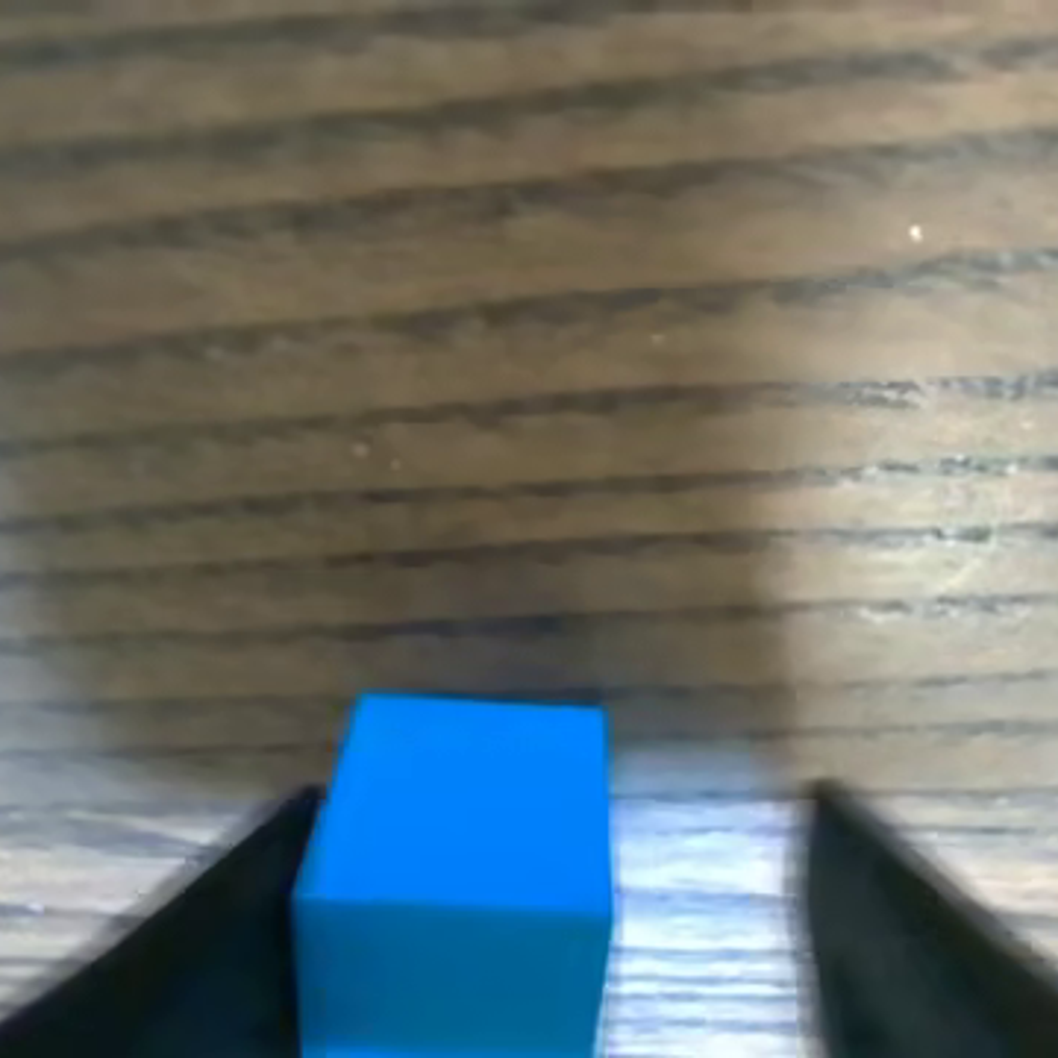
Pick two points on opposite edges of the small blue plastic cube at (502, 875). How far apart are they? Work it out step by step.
Physical size ≈ 2.5 cm
Endpoints: (301, 875), (612, 875)
Size in pixels = 612 - 301 = 311 px
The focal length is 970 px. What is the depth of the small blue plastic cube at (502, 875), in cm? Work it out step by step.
Distance = focal length * physical size / size in pixels = 970 * 2.5 / 311 = 7.8 cm
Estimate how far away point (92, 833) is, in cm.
11.0
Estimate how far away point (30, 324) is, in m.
0.09
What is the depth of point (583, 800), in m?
0.09
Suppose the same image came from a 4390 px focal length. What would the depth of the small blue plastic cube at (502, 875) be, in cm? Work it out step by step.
Distance = focal length * physical size / size in pixels = 4390 * 2.5 / 311 = 35.3 cm
